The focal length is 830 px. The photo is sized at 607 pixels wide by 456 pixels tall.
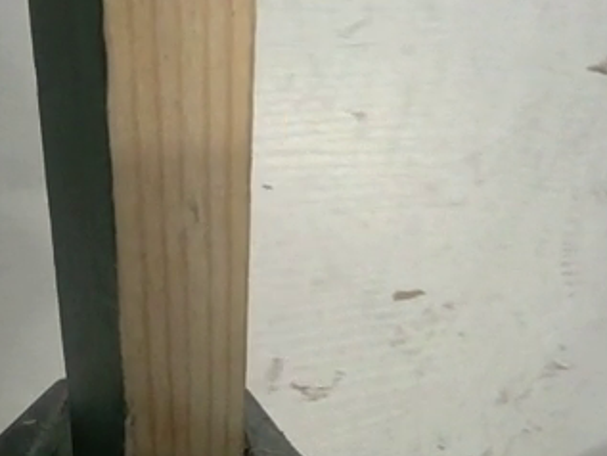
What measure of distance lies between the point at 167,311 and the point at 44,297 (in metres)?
0.11

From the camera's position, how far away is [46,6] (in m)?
0.08

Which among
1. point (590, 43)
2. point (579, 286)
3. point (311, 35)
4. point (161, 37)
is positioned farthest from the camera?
point (579, 286)

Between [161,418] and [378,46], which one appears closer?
[161,418]

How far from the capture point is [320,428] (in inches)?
10.72

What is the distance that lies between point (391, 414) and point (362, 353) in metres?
0.04

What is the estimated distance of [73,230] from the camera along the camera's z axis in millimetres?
90

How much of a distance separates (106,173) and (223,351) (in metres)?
0.03

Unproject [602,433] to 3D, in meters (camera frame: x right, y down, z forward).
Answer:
(0.136, 0.095, 0.395)

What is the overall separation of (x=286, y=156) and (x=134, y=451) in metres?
0.13

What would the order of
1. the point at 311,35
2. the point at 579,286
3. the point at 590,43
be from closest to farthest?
the point at 311,35 < the point at 590,43 < the point at 579,286

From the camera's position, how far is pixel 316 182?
225 millimetres

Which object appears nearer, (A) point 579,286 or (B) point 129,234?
(B) point 129,234

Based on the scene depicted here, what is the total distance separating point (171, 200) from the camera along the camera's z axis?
8.3cm

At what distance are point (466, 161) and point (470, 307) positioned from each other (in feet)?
0.19

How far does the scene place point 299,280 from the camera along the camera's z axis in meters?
0.24

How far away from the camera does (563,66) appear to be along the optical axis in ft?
0.87

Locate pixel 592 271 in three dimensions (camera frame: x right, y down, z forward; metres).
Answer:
(0.107, 0.017, 0.327)

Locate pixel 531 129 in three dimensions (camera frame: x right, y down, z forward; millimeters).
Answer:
(68, -29, 269)

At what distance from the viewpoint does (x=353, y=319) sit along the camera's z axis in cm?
25.8

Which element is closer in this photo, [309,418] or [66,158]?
[66,158]

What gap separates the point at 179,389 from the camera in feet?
0.30
